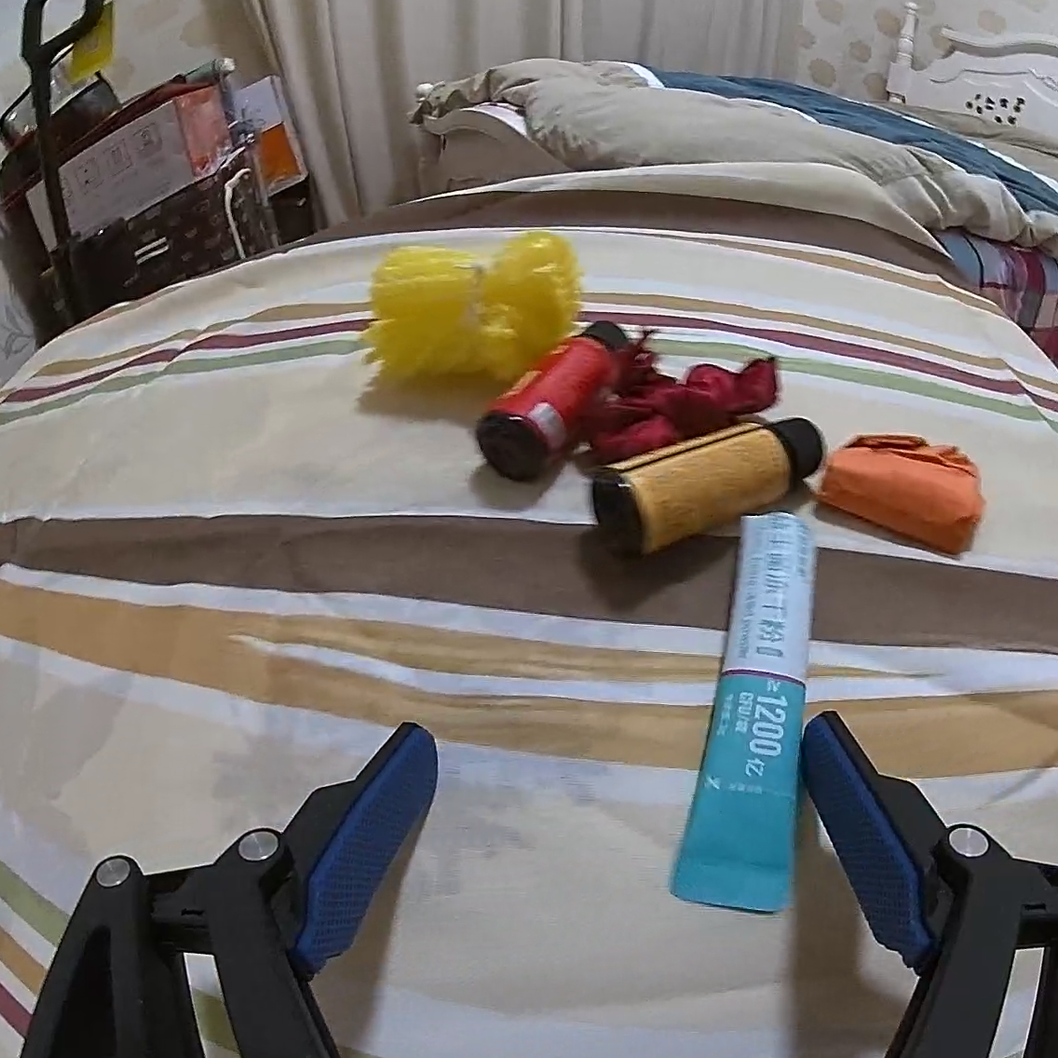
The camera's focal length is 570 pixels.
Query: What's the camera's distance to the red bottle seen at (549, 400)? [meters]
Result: 0.158 meters
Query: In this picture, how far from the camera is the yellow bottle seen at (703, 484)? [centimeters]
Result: 13.8 centimeters
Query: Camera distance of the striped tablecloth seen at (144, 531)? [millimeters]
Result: 153 millimeters
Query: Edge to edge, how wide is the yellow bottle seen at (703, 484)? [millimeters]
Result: 23 millimeters
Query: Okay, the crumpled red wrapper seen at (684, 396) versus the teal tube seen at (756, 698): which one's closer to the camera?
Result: the teal tube
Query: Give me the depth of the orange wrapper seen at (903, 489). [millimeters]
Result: 152 millimeters
